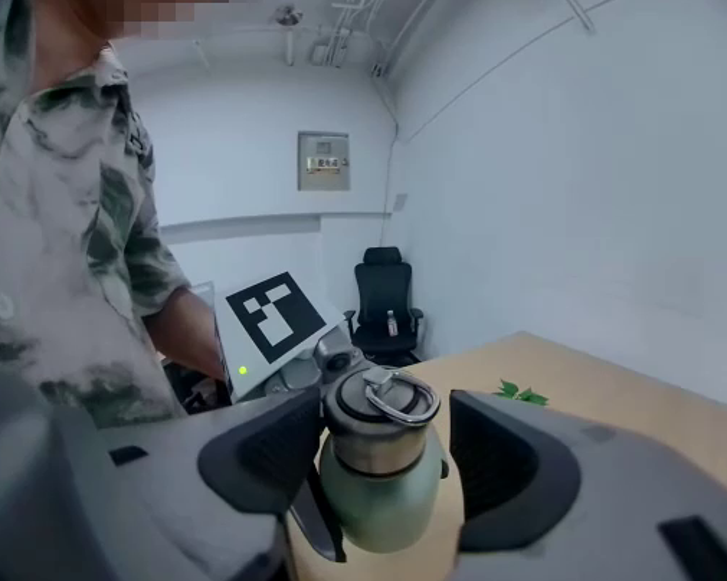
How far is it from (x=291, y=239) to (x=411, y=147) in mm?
1378

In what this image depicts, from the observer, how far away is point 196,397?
144.6 cm

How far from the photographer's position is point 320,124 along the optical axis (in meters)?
1.75

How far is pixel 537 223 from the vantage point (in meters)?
0.79

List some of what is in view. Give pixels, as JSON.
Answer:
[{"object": "lid", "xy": [379, 414]}]

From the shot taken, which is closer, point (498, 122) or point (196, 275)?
point (498, 122)

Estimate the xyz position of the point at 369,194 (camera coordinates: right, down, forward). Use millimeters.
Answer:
(47, -926, 2003)

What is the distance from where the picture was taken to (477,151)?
1058 mm

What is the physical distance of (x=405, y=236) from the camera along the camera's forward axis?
2.02m

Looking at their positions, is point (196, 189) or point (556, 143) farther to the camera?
point (196, 189)

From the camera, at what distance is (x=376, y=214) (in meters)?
2.07

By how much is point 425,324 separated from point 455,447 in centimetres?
186.8

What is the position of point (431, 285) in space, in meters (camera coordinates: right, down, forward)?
(0.550, -0.042, 1.714)

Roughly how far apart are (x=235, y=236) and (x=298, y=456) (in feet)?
7.12

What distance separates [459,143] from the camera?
3.859ft

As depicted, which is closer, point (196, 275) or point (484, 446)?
point (484, 446)

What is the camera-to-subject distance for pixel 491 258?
109.0cm

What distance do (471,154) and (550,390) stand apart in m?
1.30
